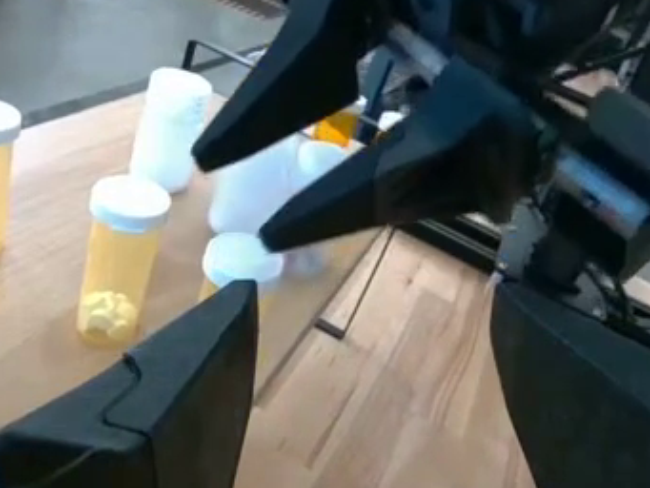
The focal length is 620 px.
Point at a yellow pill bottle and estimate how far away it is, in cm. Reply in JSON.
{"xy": [128, 201], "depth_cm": 21.1}
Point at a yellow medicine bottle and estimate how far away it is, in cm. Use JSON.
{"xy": [239, 260], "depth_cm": 20.9}
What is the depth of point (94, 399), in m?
0.06
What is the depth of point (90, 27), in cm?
321.8
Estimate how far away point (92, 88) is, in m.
2.65
